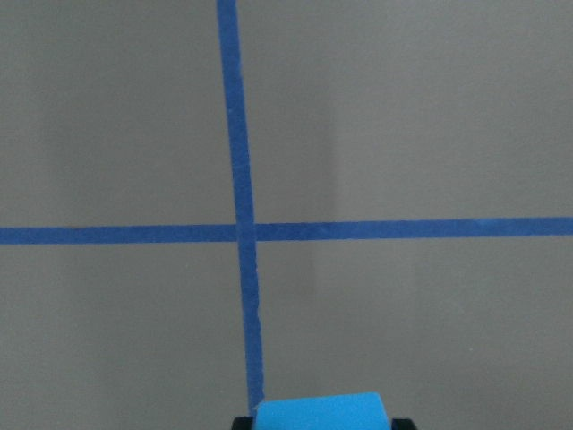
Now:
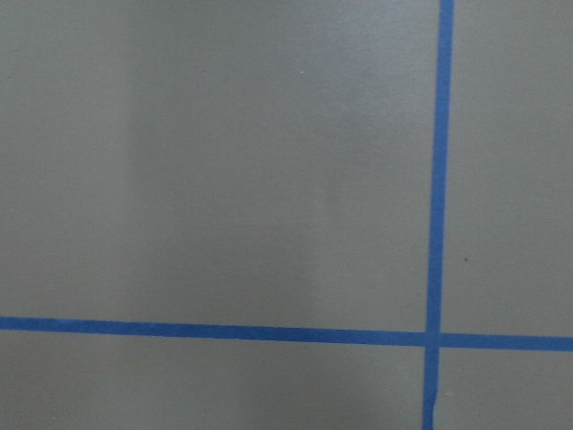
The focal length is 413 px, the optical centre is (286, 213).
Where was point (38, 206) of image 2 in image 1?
[437, 52]
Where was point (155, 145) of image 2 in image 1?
out of view
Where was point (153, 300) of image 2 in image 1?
out of view
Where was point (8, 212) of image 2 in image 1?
[388, 65]
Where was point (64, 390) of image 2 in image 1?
[476, 313]
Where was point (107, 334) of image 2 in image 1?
[543, 236]
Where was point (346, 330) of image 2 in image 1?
out of view
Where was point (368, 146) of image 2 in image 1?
out of view
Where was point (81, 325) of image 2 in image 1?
[504, 226]
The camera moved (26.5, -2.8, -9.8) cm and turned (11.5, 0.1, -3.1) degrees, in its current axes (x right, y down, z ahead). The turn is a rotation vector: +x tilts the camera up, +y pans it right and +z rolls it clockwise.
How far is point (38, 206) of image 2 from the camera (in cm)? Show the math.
Match in image 1: (437, 52)
Lens distortion: small
Corrected for the turn = (437, 52) rotated by (-11.5, -0.1, 3.1) degrees = (434, 149)
Disparity in x = 434 - 38 = 396 px
Pixels from centre = 434 - 286 = 148 px
Depth = (focal length * move right - pixels from centre * move ahead) / disparity = (413 * 26.5 - 148 * (-9.8)) / 396 = (10944.5 - (-1450.4)) / 396 = 12394.9 / 396 = 31.3 cm
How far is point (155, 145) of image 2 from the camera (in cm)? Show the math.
Match in image 1: out of view, so can't triangulate
Estimated depth: about 30.8 cm
